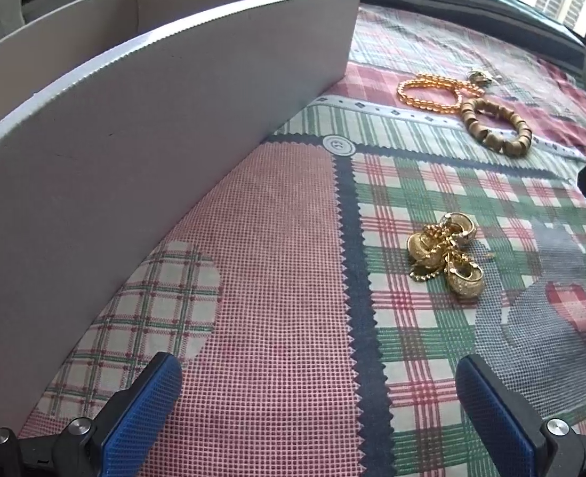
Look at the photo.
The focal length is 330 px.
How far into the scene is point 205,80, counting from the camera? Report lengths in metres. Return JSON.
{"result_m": 0.139}
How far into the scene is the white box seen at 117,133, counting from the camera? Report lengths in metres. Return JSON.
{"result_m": 0.108}
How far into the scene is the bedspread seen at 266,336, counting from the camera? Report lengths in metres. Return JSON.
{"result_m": 0.138}
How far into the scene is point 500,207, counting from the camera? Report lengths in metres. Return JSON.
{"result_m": 0.202}
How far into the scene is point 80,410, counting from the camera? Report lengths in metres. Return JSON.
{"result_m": 0.105}
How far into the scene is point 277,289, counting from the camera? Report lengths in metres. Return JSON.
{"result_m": 0.154}
